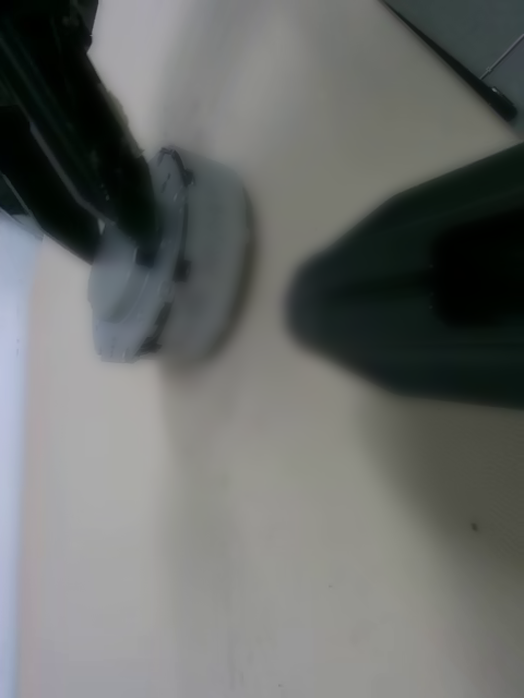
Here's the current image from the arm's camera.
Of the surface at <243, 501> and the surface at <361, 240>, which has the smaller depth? the surface at <361, 240>
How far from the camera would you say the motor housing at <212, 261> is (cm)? 15.9 cm
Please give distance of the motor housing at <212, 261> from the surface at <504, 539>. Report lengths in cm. 12.3 cm
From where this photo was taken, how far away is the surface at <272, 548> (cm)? 13.6 cm
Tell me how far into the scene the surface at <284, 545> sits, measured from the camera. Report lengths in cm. 13.1 cm
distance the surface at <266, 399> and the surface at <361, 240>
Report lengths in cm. 8.7 cm
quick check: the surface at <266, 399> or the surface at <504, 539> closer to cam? the surface at <504, 539>
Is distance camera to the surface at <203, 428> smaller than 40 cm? yep
